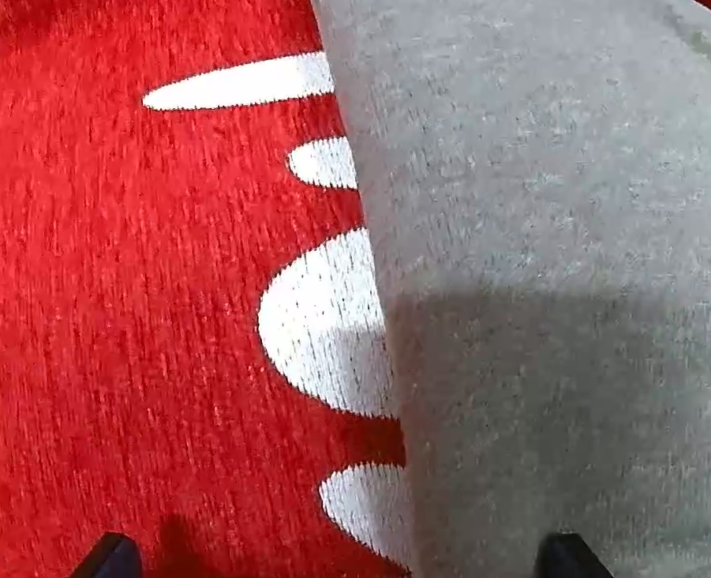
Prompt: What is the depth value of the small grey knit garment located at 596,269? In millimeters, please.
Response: approximately 132 mm

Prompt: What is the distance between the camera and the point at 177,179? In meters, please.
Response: approximately 0.150 m

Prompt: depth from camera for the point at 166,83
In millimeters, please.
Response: approximately 172 mm

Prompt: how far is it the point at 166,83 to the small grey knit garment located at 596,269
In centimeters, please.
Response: approximately 16.7 cm

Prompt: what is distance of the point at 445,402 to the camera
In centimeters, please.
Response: approximately 12.2 cm

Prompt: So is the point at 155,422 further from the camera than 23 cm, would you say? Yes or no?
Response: no

